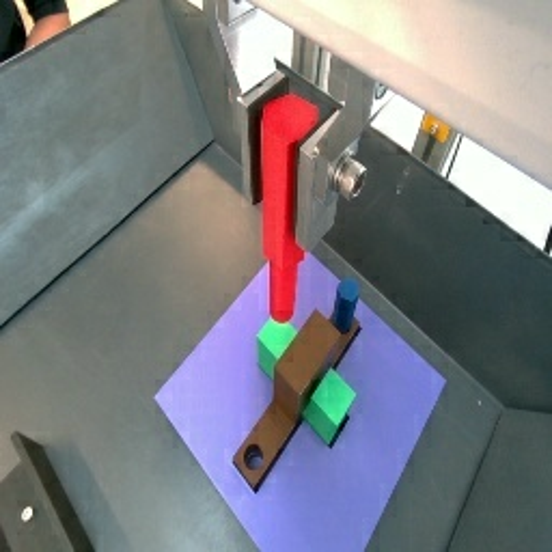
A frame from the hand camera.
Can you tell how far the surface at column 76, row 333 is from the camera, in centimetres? Somewhere near 45.3 centimetres.
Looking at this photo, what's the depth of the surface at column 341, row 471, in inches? About 13.2 inches from the camera.
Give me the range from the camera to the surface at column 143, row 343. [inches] The surface at column 143, row 343 sits about 17.6 inches away.
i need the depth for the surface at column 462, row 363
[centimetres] 43.4 centimetres, roughly.
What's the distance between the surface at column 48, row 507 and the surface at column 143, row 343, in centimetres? My estimate is 16.6 centimetres.
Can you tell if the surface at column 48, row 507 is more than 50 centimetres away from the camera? no
